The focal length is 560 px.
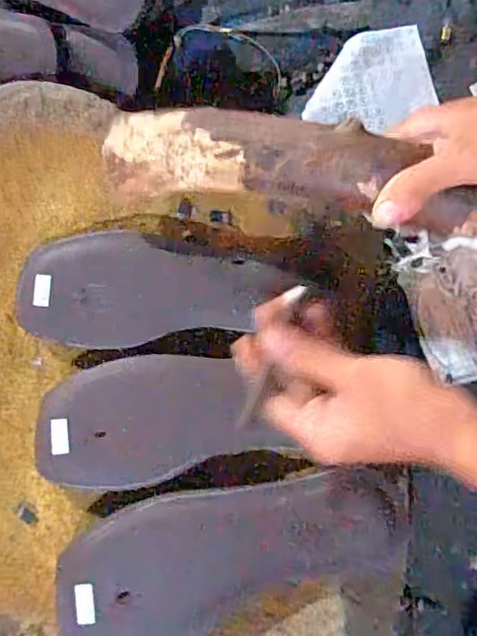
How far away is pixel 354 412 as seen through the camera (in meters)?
0.343

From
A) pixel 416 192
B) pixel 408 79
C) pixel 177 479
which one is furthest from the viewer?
pixel 408 79

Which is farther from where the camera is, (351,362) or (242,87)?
(242,87)

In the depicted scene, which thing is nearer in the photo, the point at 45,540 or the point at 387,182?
the point at 387,182

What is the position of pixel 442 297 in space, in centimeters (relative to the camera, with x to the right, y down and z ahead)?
(15.9, -1.9, 45.0)

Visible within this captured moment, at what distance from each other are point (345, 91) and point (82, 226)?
10.65 inches

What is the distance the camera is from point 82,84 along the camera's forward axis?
471 mm

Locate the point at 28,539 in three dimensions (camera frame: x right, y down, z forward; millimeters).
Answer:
(-160, 165, 439)

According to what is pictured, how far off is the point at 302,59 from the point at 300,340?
1.020ft

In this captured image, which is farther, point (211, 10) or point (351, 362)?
point (211, 10)

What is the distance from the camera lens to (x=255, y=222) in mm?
451

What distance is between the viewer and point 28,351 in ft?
1.493

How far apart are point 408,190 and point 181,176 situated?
15.2 centimetres

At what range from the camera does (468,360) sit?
45.3 centimetres

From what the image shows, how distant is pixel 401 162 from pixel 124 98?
10.83 inches

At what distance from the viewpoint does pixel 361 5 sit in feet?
1.692

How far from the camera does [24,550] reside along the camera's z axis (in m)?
0.437

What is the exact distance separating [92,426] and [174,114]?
240mm

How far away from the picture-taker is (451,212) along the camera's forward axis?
345 mm

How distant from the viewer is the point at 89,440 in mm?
427

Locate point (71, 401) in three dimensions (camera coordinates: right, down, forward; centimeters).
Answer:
(-12.8, 6.2, 42.9)

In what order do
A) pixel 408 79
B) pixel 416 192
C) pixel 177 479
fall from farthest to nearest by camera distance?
pixel 408 79, pixel 177 479, pixel 416 192

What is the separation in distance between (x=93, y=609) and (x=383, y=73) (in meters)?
0.495
